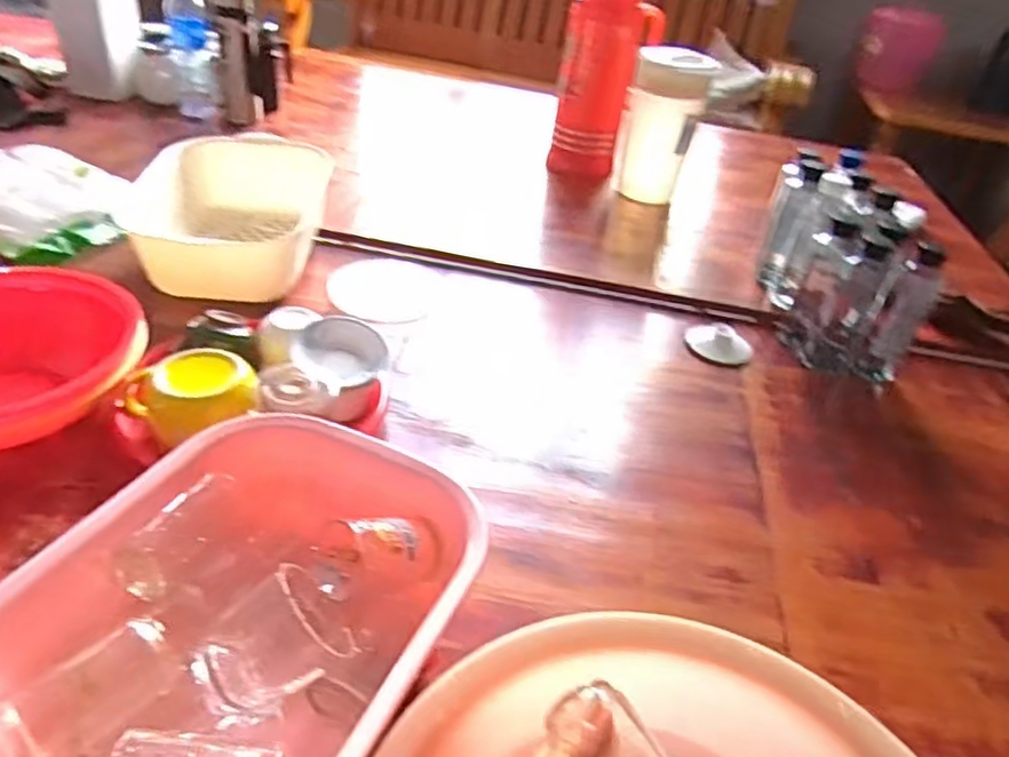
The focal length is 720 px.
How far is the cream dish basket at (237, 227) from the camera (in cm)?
93.2
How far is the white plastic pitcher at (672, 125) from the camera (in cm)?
125.4
